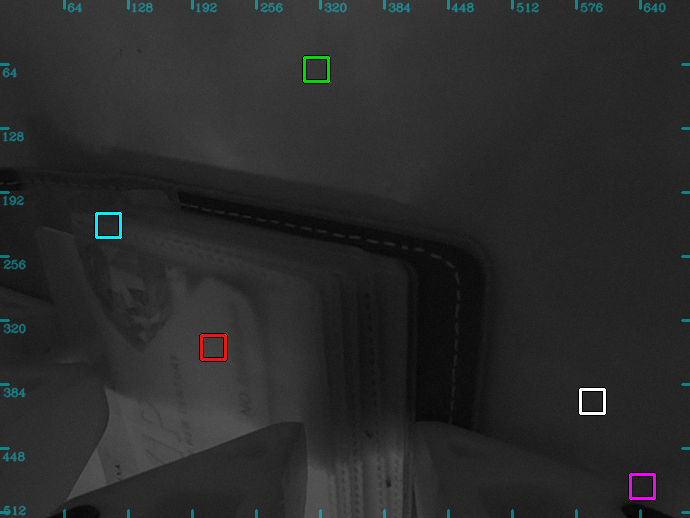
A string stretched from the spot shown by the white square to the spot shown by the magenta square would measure 1.6cm.
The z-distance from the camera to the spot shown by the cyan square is 9.5cm.
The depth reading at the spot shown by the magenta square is 8.0cm.
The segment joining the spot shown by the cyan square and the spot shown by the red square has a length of 2.8cm.
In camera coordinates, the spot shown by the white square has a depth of 7.8cm.
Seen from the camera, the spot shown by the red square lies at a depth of 9.6cm.
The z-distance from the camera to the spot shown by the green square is 7.7cm.
